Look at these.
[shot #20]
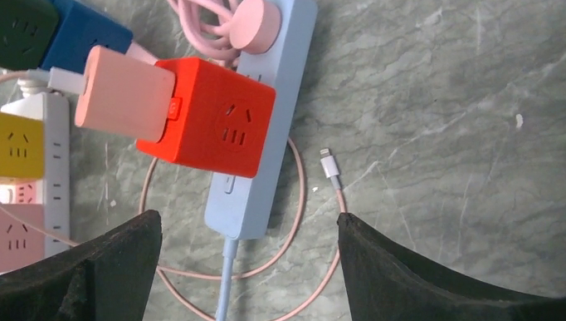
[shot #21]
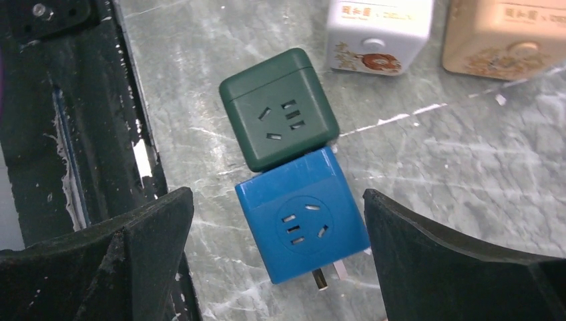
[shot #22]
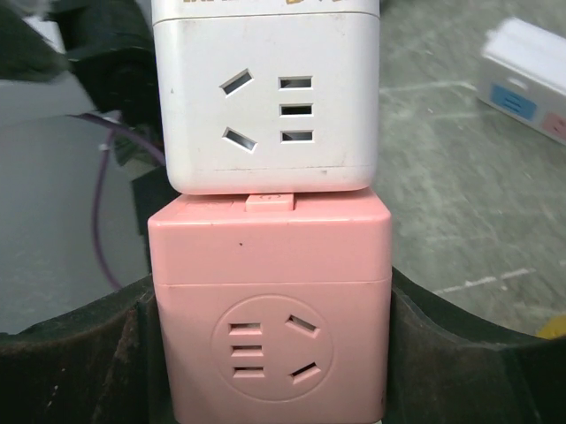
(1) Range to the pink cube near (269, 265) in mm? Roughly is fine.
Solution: 91
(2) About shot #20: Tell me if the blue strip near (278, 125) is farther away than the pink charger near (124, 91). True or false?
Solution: True
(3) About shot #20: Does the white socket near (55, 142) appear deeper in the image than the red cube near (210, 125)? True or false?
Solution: True
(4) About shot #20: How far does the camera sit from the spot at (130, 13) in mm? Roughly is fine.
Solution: 355
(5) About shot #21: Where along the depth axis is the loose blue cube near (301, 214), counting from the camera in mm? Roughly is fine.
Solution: 155
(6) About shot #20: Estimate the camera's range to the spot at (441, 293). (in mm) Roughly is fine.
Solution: 66
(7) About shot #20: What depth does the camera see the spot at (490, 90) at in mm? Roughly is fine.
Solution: 225
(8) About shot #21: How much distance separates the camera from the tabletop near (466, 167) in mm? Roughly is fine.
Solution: 205
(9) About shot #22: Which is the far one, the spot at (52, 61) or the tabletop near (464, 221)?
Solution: tabletop near (464, 221)
